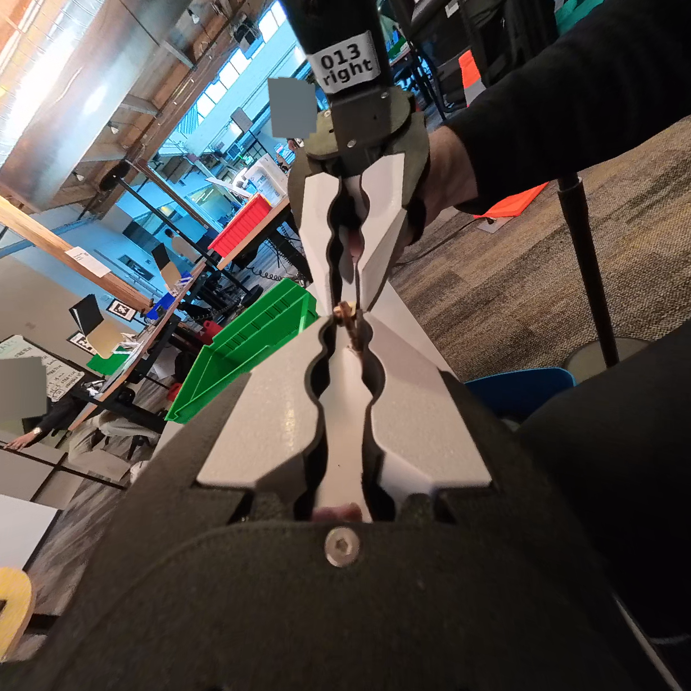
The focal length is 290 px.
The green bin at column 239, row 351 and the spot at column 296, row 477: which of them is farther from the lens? the green bin at column 239, row 351
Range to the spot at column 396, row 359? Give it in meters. ~0.100 meters
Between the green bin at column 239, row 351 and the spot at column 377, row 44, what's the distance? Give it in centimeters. ~61.2 centimeters
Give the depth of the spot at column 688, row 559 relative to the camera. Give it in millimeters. ~189 millimeters
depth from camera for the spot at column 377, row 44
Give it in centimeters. ~16.8 centimeters
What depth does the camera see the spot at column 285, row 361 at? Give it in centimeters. ~9.9 centimeters
